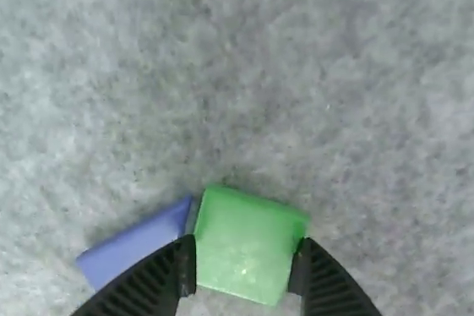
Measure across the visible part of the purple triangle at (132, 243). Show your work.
Actual size ≈ 4.8 cm
Edges: (85, 275), (190, 206)
Size in pixels = √((190 - 85)² + (275 - 206)²) = 126 px
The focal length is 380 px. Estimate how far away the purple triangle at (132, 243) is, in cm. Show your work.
Distance from the camera = focal length · actual size / size in pixels = 380 · 4.8 / 126 = 14.5 cm
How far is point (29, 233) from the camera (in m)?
0.150
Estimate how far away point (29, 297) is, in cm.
15.9
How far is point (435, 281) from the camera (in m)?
0.135
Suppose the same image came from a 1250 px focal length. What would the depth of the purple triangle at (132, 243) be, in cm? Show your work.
Distance from the camera = focal length · actual size / size in pixels = 1250 · 4.8 / 126 = 47.6 cm
